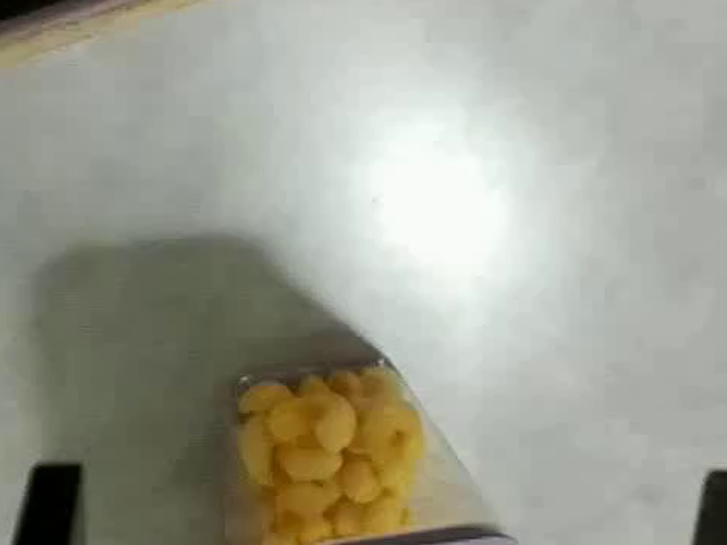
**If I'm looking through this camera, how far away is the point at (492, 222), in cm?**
54.7 cm.

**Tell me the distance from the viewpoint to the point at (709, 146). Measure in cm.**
56.2 cm.

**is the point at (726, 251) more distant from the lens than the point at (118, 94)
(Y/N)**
Y.

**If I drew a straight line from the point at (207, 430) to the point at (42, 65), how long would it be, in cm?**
19.8 cm.

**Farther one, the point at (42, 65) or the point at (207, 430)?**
The point at (207, 430).

